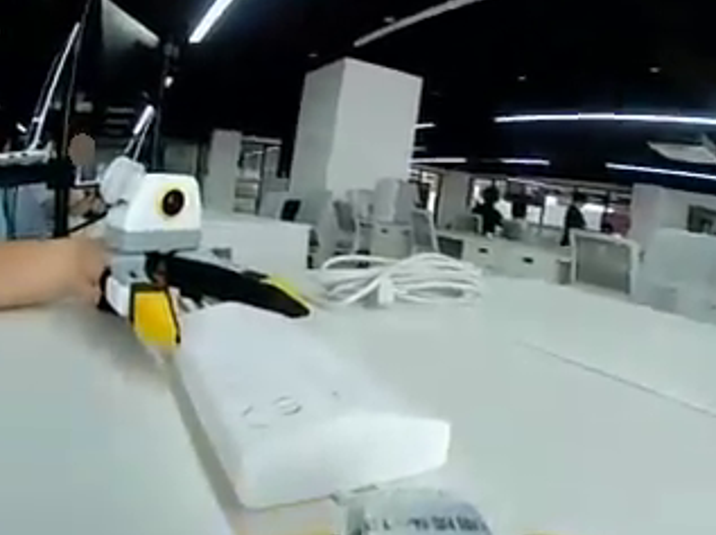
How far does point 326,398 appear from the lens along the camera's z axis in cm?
18.7

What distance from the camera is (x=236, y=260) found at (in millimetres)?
2235

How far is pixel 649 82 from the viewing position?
3.77 m

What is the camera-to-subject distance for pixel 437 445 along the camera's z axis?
0.624ft

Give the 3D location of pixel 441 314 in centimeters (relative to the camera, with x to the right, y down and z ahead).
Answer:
(9.8, 5.5, 55.2)

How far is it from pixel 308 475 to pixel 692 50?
4297 mm

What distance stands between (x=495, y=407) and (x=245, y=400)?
0.17 m

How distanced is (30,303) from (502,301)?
0.63 metres

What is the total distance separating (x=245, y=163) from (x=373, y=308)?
5785mm

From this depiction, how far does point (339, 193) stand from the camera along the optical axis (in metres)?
5.01

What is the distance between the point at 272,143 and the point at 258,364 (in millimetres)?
6073

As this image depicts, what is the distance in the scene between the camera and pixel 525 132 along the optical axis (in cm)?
514.0

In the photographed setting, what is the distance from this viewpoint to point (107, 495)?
160 mm

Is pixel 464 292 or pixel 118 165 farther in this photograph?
pixel 464 292

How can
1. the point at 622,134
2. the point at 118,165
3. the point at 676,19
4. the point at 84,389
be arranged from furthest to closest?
the point at 622,134 → the point at 676,19 → the point at 118,165 → the point at 84,389

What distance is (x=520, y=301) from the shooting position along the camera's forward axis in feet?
2.34

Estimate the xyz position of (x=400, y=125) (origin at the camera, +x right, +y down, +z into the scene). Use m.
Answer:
(0.442, -1.612, 5.209)

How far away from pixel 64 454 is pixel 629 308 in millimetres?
887

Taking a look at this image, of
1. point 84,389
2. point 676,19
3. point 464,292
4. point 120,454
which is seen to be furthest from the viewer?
point 676,19

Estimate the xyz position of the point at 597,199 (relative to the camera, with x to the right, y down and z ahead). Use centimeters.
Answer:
(262.7, -83.1, 482.9)

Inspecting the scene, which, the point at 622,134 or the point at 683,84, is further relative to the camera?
the point at 622,134

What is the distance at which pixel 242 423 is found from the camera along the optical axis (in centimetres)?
17.5
